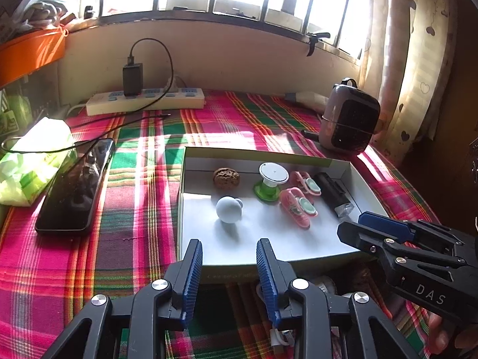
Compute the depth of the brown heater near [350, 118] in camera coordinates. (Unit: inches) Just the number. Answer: 12.1
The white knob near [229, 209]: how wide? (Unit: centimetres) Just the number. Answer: 2.5
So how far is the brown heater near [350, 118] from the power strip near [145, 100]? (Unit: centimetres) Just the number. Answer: 39.0
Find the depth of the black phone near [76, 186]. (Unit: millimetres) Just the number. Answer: 197
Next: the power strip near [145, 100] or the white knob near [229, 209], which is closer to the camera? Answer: white knob
